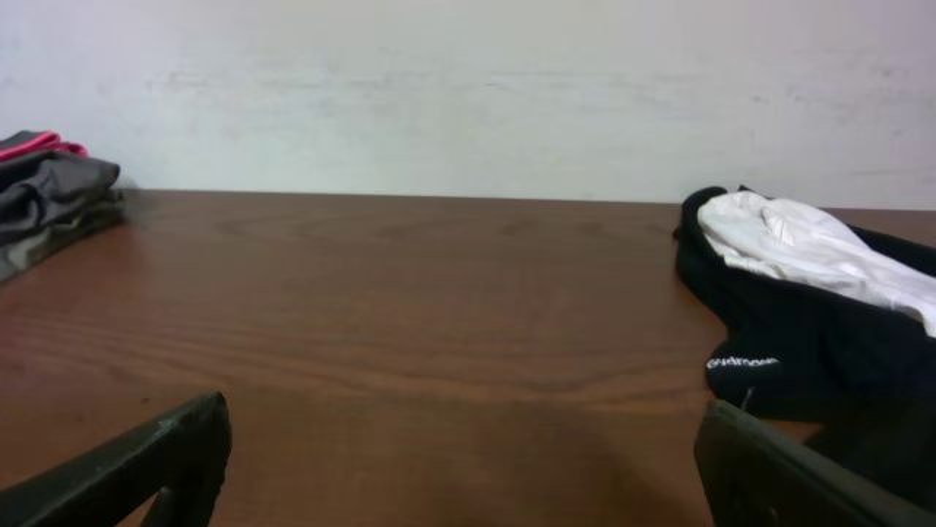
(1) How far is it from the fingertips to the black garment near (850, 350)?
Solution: 341 mm.
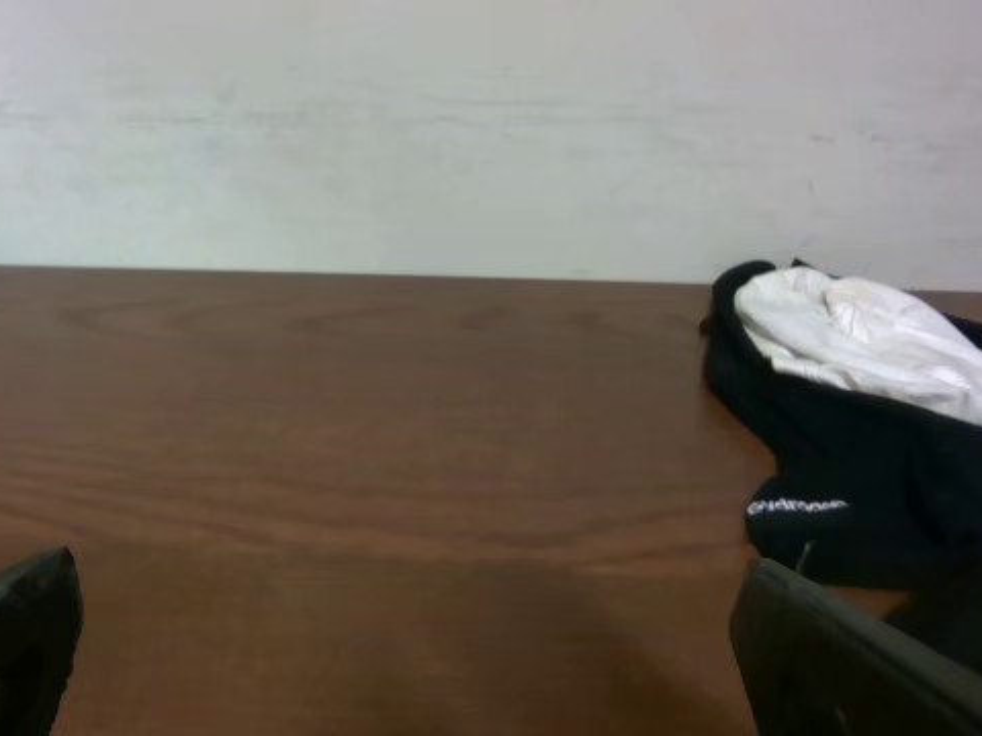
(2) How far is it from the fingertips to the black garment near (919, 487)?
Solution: 341 mm.
